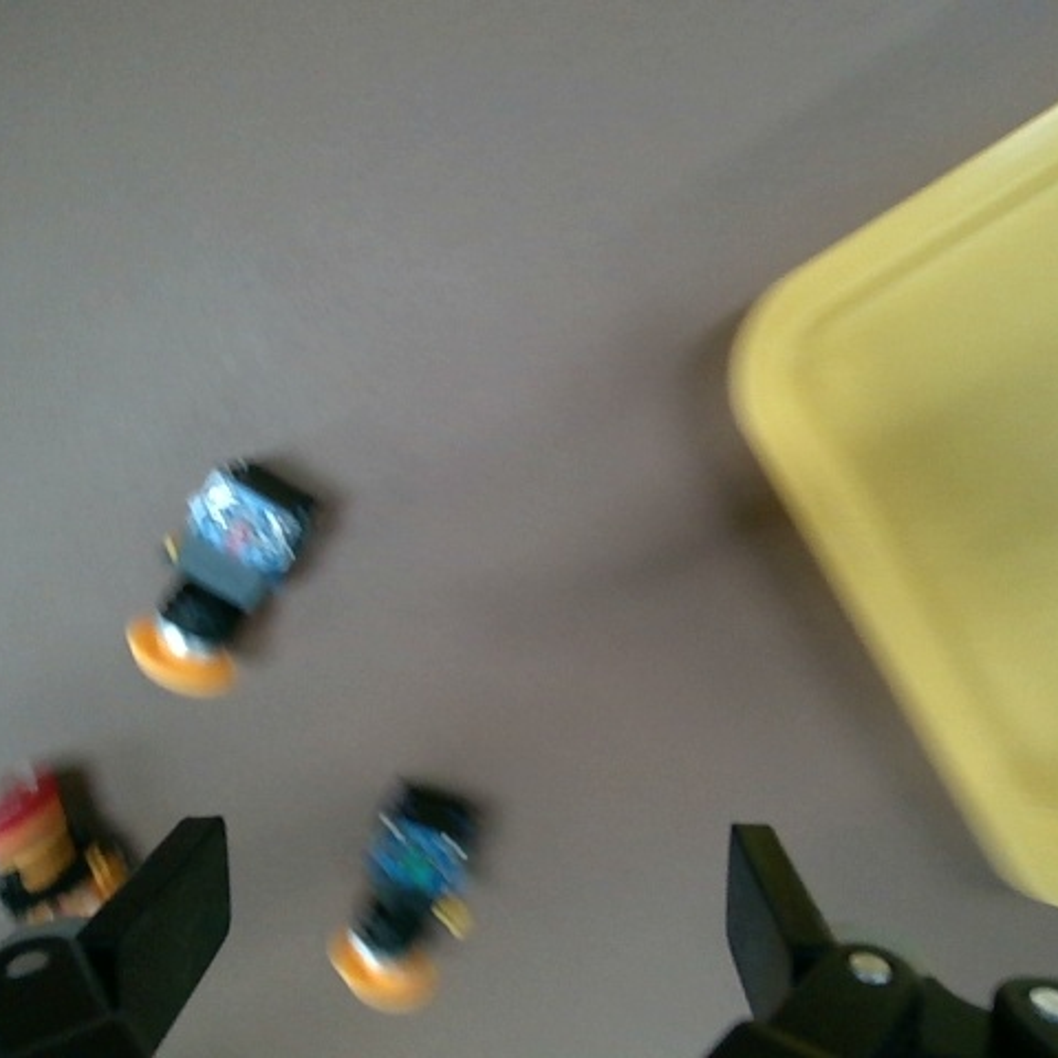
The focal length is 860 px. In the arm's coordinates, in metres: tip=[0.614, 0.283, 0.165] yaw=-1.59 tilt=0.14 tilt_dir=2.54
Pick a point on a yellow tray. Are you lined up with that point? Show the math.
Yellow tray: at (990, 395)
Going straight down, the gripper lands at: (543, 589)
Offset right in the image ≈ 0.159 m
Offset up in the image ≈ 0.073 m
Image right, in the arm's axes = (cos(yaw), sin(yaw)) = (cos(-1.59), sin(-1.59)) = (-0.019, -1.000)
Image up, in the arm's axes = (-sin(yaw), cos(yaw)) = (1.000, -0.019)
Move = offset right × image right + offset up × image up = 0.159 × (-0.019, -1.000) + 0.073 × (1.000, -0.019) = (0.070, -0.160) m
Target = tip + move = (0.614, 0.283) + (0.070, -0.160) = (0.684, 0.123) m
Distance to move = √(0.070² + (-0.160)²) = 0.175 m
Lined up (within 0.02 m)? 0.175 ≥ 0.02, so no
